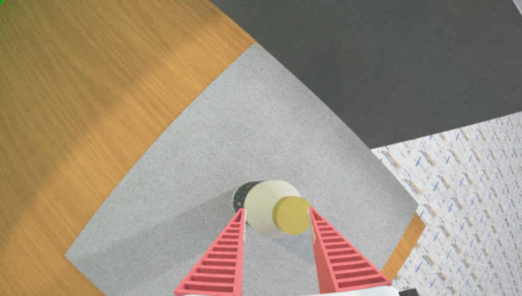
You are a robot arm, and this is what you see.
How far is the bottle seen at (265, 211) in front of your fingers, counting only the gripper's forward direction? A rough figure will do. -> 5 centimeters
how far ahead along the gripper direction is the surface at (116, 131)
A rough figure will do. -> 19 centimeters
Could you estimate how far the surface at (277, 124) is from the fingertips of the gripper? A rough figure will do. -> 24 centimeters
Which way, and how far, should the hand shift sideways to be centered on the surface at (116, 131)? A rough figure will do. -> left: 21 centimeters
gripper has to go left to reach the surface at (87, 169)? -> yes
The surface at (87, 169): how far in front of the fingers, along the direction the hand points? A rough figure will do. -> 15 centimeters
